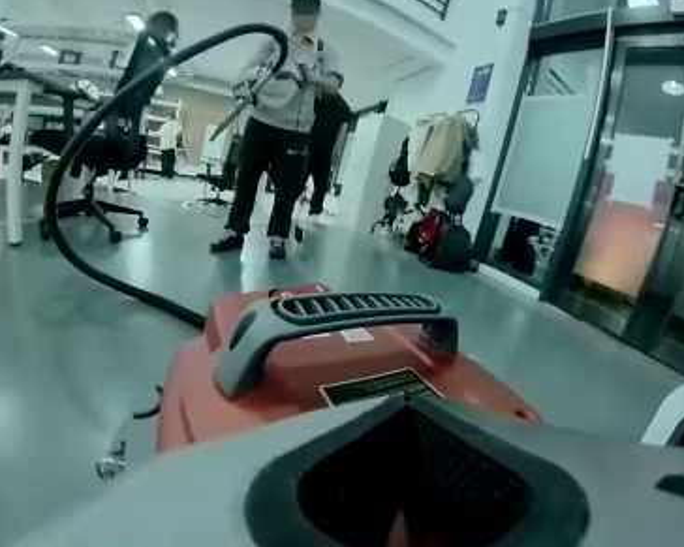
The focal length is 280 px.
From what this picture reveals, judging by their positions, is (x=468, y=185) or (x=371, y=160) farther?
(x=371, y=160)

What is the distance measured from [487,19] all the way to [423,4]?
0.984m

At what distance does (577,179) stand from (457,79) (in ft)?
6.382

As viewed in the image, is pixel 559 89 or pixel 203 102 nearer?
pixel 559 89

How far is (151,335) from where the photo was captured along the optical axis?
2.673ft

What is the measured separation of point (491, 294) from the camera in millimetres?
2023

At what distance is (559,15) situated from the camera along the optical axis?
1.781 meters

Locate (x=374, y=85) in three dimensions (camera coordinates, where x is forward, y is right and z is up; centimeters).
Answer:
(480.0, 50.6, 362.5)

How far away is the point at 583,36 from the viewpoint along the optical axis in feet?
4.957

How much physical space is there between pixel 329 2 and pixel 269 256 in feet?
9.262

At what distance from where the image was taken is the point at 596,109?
4.896 ft

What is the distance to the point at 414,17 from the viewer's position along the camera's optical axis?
2.527 m

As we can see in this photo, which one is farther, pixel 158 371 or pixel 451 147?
pixel 451 147

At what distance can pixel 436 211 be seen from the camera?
2.633 m

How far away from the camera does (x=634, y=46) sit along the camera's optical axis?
1.112m

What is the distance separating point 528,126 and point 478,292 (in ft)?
6.091

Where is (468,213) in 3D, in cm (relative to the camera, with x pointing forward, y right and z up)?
(268.3, 129.9, 62.7)
